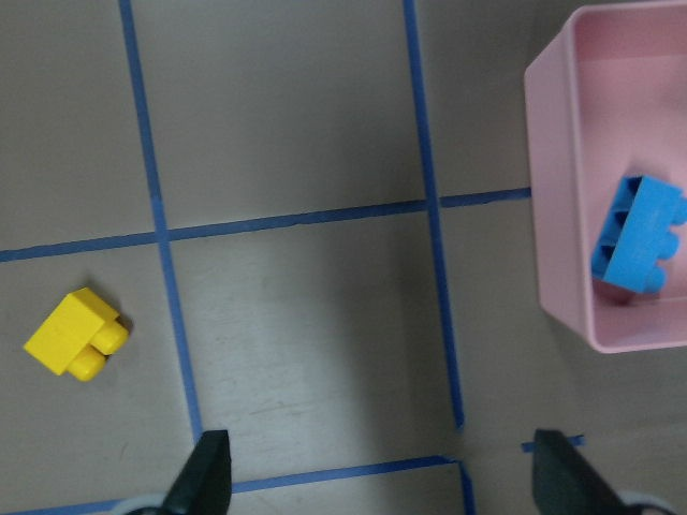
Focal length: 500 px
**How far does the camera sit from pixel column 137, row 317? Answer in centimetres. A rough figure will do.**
44 centimetres

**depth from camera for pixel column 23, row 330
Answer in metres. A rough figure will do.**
0.44 metres

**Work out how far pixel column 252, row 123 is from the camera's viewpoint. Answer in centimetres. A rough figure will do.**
43 centimetres

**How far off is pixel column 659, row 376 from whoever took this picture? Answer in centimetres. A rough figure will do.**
47 centimetres

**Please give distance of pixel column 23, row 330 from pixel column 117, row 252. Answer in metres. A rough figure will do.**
0.11 metres

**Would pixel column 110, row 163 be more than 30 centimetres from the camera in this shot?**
yes

